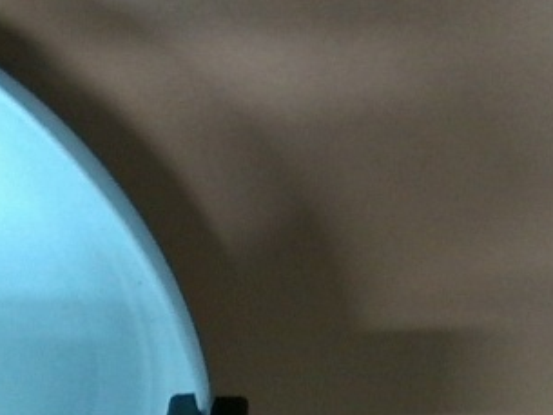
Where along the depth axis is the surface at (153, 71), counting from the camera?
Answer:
6.1 inches
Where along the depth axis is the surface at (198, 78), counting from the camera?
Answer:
6.1 inches
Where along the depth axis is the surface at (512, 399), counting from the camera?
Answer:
6.7 inches
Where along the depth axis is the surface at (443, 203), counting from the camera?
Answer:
6.0 inches
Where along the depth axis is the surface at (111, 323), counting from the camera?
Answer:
7.0 inches
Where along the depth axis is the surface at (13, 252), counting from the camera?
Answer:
6.9 inches
